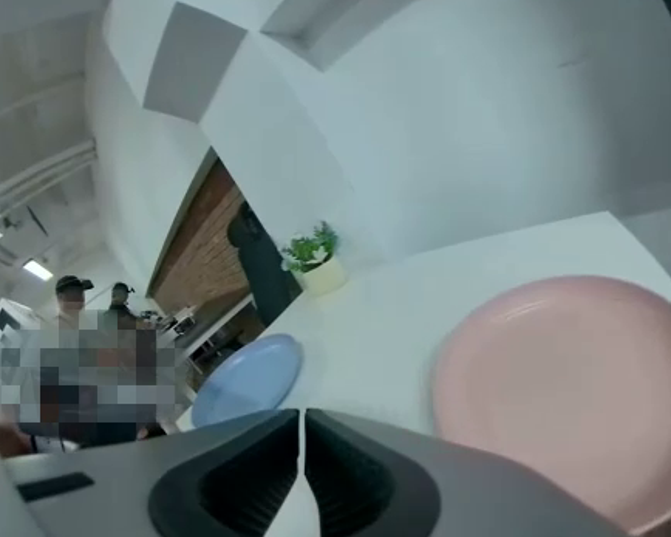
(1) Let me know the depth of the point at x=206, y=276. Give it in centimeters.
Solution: about 190 cm
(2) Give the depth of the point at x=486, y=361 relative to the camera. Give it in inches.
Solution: about 9 in
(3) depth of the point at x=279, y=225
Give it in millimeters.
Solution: about 799 mm
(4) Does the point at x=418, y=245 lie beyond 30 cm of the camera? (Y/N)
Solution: Y
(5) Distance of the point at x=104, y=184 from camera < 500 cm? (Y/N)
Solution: Y
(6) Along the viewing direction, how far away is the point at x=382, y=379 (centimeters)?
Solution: about 29 cm
